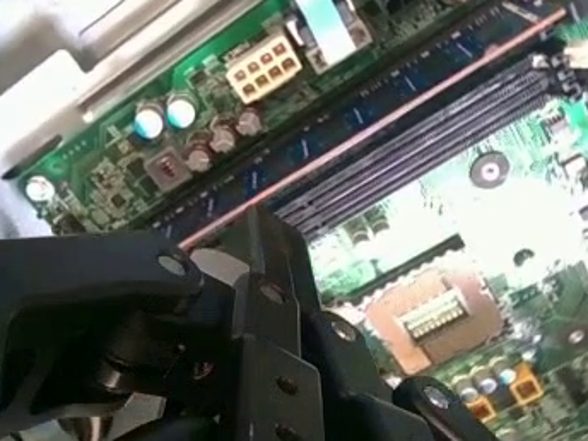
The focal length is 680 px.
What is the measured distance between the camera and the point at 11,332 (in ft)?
0.26

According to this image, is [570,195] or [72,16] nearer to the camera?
[72,16]

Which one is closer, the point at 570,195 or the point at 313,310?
the point at 313,310

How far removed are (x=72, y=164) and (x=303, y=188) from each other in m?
0.07

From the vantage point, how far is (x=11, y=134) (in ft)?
0.67

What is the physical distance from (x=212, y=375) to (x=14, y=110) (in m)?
0.14

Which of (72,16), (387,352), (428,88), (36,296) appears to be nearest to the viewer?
(36,296)

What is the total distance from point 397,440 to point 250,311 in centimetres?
3.1

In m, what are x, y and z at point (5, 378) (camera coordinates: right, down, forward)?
(-0.038, 0.021, 0.085)

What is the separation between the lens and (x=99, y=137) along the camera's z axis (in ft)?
0.66

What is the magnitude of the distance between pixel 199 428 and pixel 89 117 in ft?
0.47

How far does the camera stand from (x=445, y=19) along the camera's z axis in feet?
0.62

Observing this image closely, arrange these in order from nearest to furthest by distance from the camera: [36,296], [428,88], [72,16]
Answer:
[36,296], [428,88], [72,16]

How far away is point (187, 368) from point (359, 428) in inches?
1.18

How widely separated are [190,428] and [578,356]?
0.20 metres

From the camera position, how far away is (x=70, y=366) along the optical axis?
0.325ft

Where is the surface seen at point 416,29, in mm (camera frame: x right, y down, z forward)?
(33, -52, 192)

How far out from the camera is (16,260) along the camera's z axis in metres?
0.09

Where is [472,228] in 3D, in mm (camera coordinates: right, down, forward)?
(57, 3, 222)

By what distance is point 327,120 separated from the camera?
0.608ft

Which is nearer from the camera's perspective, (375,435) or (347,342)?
(375,435)

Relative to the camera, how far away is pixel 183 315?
108mm

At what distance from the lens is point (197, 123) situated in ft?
0.65
